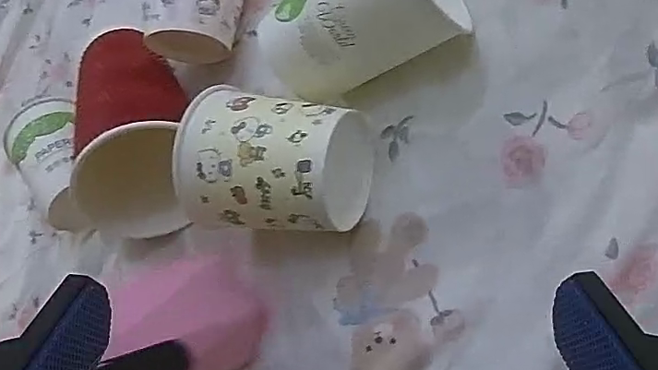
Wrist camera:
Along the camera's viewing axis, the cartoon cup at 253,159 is 0.232 m out.
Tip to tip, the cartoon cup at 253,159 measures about 0.088 m.
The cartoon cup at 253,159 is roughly 0.057 m across.
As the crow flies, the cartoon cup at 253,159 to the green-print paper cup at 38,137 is 0.215 m.
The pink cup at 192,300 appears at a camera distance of 0.253 m.
